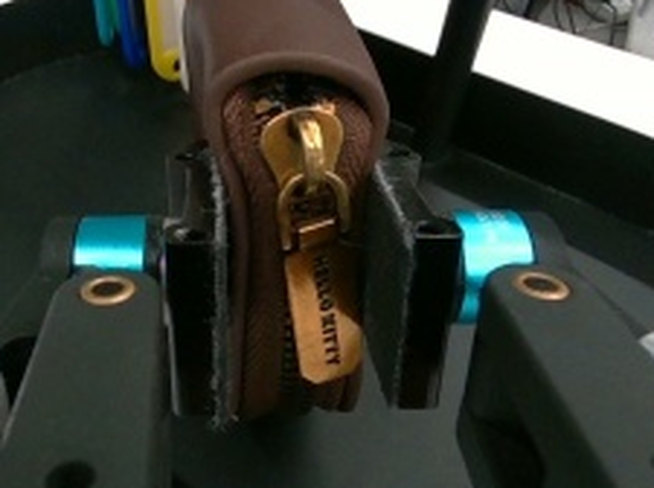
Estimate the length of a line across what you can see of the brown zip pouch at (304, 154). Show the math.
Physical span: about 2.6 cm
Endpoints: (218, 162), (380, 148)
Apparent span = sqrt((380 - 218)^2 + (162 - 148)^2) = 163 px
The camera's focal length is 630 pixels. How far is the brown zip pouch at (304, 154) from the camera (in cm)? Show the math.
Depth = focal length * physical span / apparent span = 630 * 2.6 / 163 = 10.0 cm
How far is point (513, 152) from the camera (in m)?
0.20
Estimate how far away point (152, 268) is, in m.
0.09
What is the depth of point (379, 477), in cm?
13.8
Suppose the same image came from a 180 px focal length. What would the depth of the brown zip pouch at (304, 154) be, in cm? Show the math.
Depth = focal length * physical span / apparent span = 180 * 2.6 / 163 = 2.9 cm
